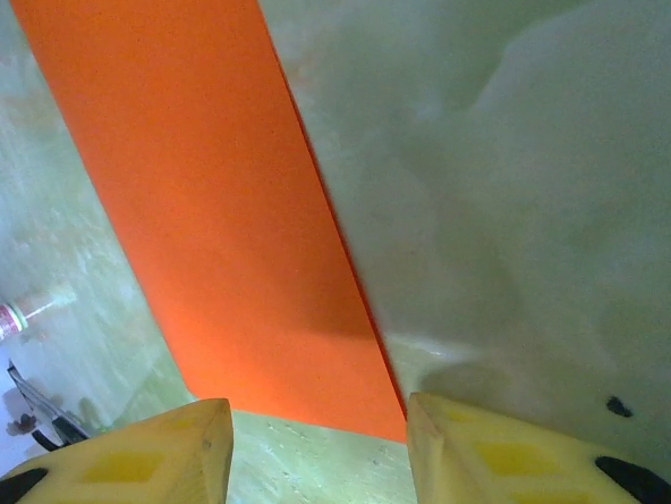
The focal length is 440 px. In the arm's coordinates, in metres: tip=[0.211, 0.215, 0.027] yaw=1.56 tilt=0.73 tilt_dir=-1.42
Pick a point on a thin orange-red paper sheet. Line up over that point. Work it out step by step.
Thin orange-red paper sheet: at (158, 61)
Where the gripper would land: (362, 374)
Gap right in the image ≈ -0.058 m
Gap up in the image ≈ 0.064 m
Image right, in the arm's axes = (cos(yaw), sin(yaw)) = (cos(1.56), sin(1.56)) = (0.011, 1.000)
Image up, in the arm's axes = (-sin(yaw), cos(yaw)) = (-1.000, 0.011)
Move = gap right × image right + gap up × image up = -0.058 × (0.011, 1.000) + 0.064 × (-1.000, 0.011) = (-0.065, -0.057) m
Target = tip + move = (0.211, 0.215) + (-0.065, -0.057) = (0.146, 0.158) m
Length of the move = √((-0.065)² + (-0.057)²) = 0.086 m
Lined up already (within 0.02 m)? 0.086 ≥ 0.02, so no
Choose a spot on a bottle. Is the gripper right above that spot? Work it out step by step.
Bottle: at (5, 321)
Where the gripper would land: (362, 374)
Gap right in the image ≈ -0.356 m
Gap up in the image ≈ -0.166 m (measured parallel to the ground, though from here the point appears above the landing spot)
Image right, in the arm's axes = (cos(yaw), sin(yaw)) = (cos(1.56), sin(1.56)) = (0.011, 1.000)
Image up, in the arm's axes = (-sin(yaw), cos(yaw)) = (-1.000, 0.011)
Move = gap right × image right + gap up × image up = -0.356 × (0.011, 1.000) + (-0.166) × (-1.000, 0.011) = (0.162, -0.358) m
Target = tip + move = (0.211, 0.215) + (0.162, -0.358) = (0.373, -0.143) m
Length of the move = √(0.162² + (-0.358)²) = 0.393 m
Lined up (within 0.02 m)? 0.393 ≥ 0.02, so no
